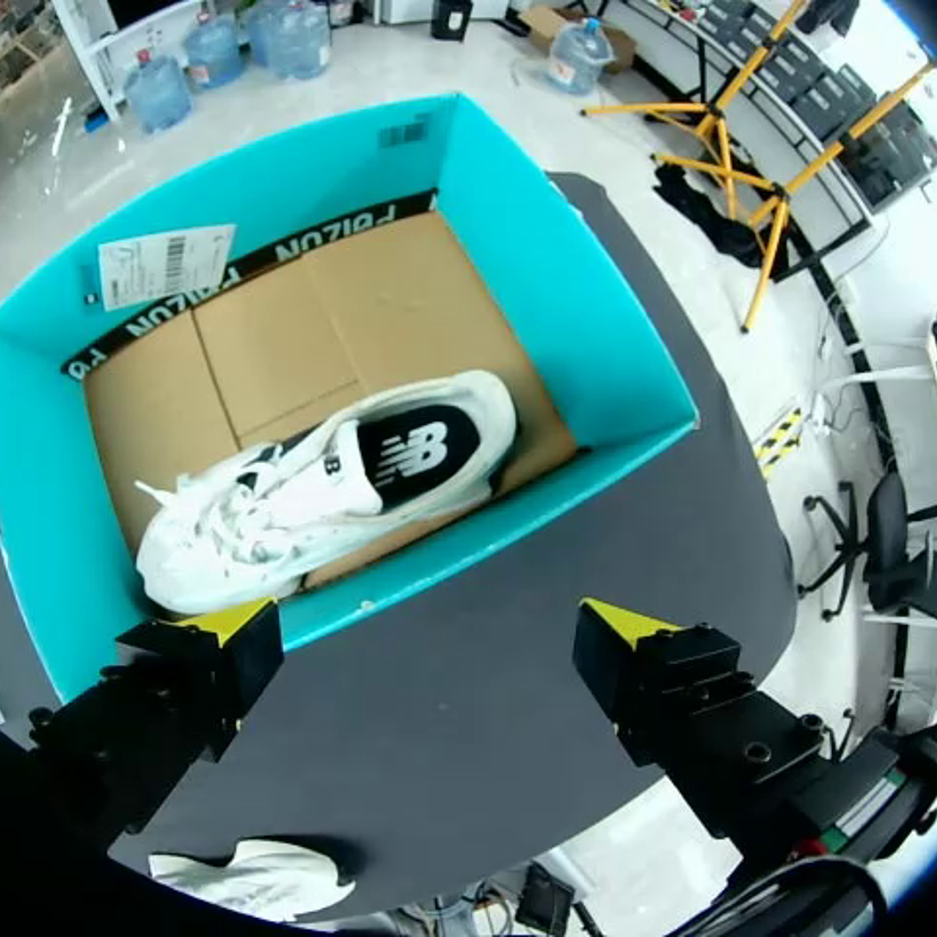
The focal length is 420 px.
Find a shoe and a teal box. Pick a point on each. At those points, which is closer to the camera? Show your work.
Shoe: pixel (268, 516), depth: about 22.4 cm
Teal box: pixel (590, 340), depth: about 25.5 cm
Comparison: 22.4 < 25.5
Closer: shoe
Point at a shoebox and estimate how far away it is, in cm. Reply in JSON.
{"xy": [416, 254], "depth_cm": 34.9}
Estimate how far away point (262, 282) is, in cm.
33.1
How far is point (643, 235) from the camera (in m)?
1.327
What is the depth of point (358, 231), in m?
0.342
